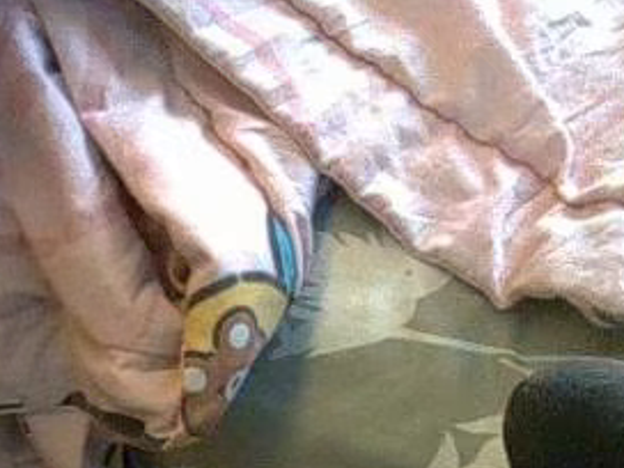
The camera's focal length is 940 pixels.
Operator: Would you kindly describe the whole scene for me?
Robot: A pale pink cloth with a colorful cartoon-like print lies in loose folds across much of the view. Beneath it is a dull green surface with a pale leaf or flower pattern, and a dark rounded object pokes in at the lower right. Bright light washes out parts of the cloth.
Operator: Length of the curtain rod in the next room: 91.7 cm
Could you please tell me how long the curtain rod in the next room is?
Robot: The curtain rod in the next room is 91.7 cm long.
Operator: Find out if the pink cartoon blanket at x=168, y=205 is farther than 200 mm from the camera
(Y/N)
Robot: Y
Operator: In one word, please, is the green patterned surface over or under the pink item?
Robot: Under
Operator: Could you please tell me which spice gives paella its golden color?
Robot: Saffron
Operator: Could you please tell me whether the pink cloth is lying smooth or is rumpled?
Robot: Rumpled, with loose folds
